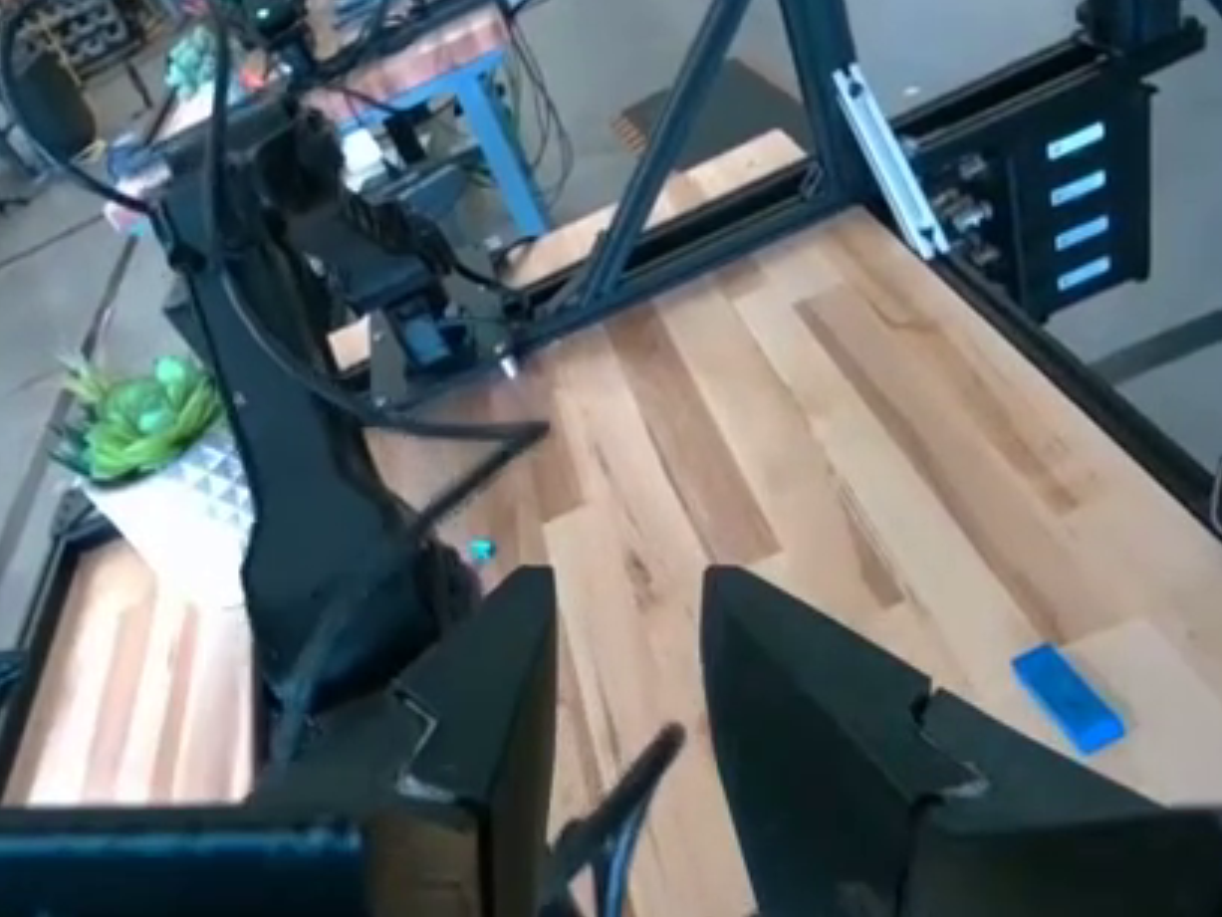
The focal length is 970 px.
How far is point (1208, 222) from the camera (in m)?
1.900
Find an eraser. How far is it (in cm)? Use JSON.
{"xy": [1092, 724], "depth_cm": 41.3}
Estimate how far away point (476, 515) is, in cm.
68.1
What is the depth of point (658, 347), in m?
0.742
